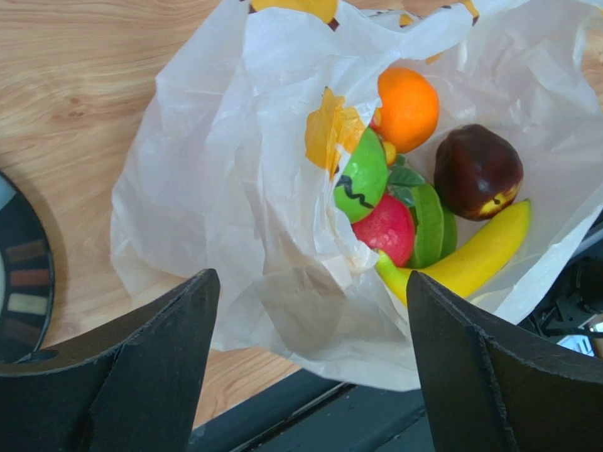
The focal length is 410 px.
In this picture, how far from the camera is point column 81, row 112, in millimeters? 329
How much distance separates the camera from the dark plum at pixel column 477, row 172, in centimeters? 33.2
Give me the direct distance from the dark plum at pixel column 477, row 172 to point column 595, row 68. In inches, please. 14.5
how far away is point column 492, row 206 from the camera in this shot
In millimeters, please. 337
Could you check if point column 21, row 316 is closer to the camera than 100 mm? nope
